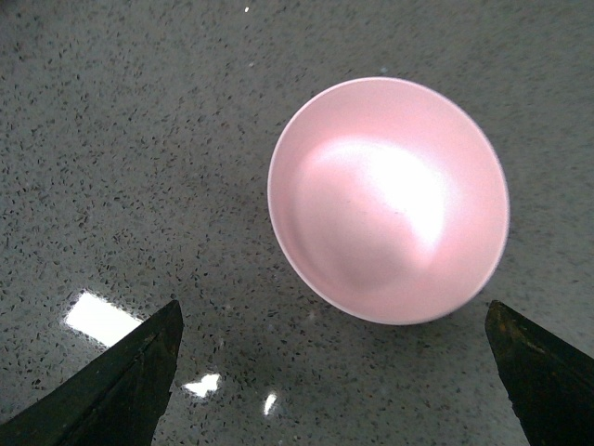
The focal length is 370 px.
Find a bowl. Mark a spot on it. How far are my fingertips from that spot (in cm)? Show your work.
Where the fingertips would meet: at (326, 310), depth ~ 10.0 cm
Bowl: at (388, 202), depth ~ 21.7 cm
Ahead = object depth - fingertip depth = 21.7 - 10.0 = 11.7 cm
Right of the fingertips ~ 4.6 cm
Down from the fingertips ~ -3.7 cm
Straight-line distance = sqrt(ahead**2 + right**2 + down**2) = sqrt(11.7**2 + 4.6**2 + (-3.7)**2) = 13.1 cm
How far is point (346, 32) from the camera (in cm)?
23.6
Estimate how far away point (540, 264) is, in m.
0.23
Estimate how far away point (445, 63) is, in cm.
24.5
